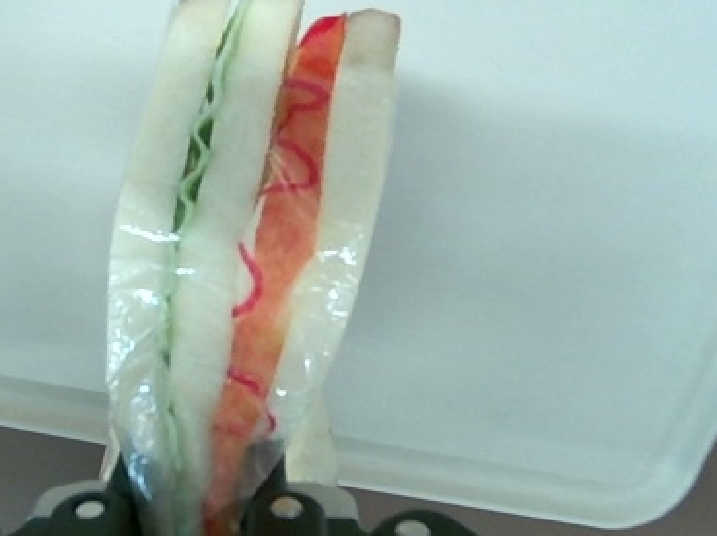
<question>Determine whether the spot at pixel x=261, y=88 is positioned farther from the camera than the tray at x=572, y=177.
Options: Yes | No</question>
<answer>No</answer>
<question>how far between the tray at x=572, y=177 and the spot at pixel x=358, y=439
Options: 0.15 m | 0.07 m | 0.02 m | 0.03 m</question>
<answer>0.15 m</answer>
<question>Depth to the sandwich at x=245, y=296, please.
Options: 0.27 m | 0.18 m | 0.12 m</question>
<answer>0.12 m</answer>
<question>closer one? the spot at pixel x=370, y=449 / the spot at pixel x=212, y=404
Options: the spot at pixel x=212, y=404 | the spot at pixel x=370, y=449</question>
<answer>the spot at pixel x=212, y=404</answer>
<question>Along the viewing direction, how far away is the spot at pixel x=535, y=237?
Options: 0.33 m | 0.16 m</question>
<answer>0.33 m</answer>
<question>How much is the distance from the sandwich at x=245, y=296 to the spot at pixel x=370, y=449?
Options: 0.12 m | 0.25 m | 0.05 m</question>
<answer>0.25 m</answer>
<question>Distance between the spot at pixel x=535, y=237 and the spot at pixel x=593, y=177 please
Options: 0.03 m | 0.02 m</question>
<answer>0.03 m</answer>
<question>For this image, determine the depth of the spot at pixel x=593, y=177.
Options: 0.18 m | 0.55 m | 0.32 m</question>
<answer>0.32 m</answer>
